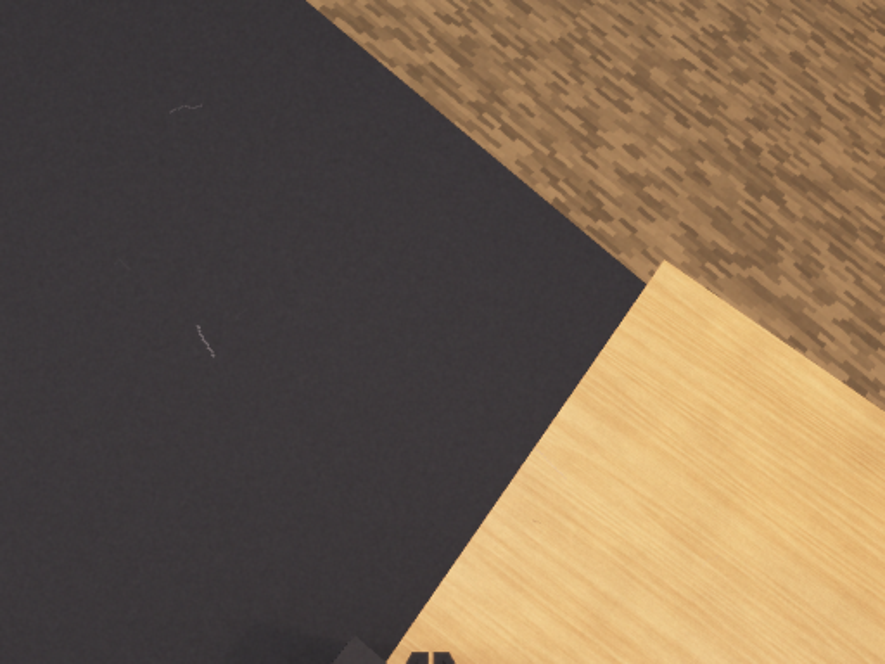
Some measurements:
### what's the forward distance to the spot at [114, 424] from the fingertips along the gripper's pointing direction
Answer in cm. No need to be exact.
13 centimetres

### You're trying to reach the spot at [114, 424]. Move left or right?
left

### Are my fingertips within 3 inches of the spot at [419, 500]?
no

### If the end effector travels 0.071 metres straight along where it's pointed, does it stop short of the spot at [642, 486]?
yes

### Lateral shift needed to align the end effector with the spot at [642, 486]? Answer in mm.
right 78 millimetres

